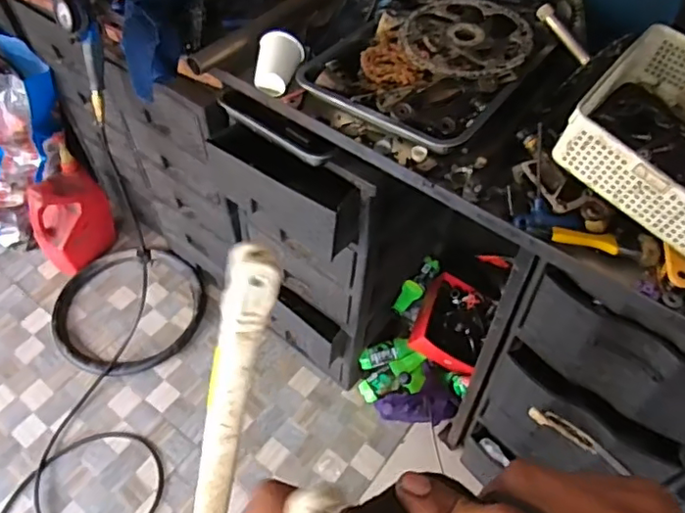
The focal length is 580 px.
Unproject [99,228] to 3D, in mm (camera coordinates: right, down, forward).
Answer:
(-703, -83, 1693)

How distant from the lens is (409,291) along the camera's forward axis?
1.495 meters

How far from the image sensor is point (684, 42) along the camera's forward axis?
2.745 ft

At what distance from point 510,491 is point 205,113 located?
98.4 centimetres

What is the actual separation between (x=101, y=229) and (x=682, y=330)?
1.512m

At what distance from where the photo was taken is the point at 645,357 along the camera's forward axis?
75.7cm

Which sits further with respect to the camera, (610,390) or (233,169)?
(233,169)

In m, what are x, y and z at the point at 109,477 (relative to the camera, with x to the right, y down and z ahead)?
(-0.546, 0.517, 1.393)

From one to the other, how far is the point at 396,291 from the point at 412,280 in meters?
0.063

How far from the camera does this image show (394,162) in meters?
0.843

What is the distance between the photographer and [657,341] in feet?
2.407

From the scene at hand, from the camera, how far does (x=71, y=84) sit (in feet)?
4.860

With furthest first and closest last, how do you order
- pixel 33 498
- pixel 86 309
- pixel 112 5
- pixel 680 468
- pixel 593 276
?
pixel 86 309
pixel 33 498
pixel 112 5
pixel 680 468
pixel 593 276

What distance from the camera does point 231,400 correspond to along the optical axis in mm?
371

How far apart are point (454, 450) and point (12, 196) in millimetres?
1421

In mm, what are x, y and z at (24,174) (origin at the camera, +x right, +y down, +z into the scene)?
(-909, -236, 1673)

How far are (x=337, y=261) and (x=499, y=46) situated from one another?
50.2 centimetres

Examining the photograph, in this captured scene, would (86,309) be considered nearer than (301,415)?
No

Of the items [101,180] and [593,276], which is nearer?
[593,276]

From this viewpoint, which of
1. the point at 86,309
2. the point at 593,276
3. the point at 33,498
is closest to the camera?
the point at 593,276

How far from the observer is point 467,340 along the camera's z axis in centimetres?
139.7

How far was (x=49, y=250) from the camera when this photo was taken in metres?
1.648

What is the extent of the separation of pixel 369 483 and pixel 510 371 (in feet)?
1.909
